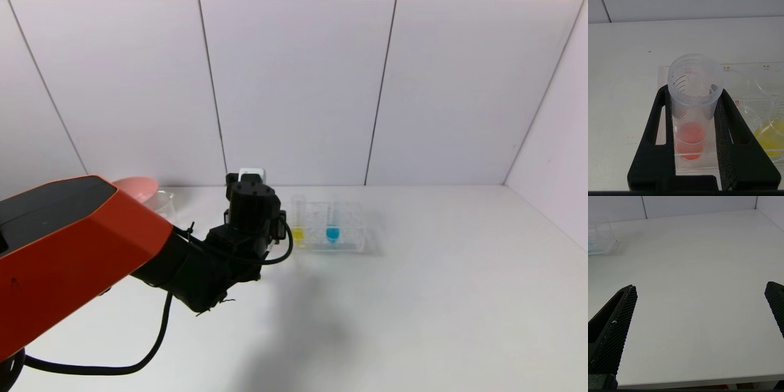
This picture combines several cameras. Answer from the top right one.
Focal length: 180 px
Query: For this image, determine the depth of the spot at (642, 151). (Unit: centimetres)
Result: 7.6 cm
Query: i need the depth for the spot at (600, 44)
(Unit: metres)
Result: 0.285 m
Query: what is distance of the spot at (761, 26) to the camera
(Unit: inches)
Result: 12.5 in
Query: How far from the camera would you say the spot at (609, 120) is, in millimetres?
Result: 215 mm
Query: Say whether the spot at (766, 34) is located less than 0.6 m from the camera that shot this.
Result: yes
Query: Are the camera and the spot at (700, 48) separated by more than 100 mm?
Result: yes
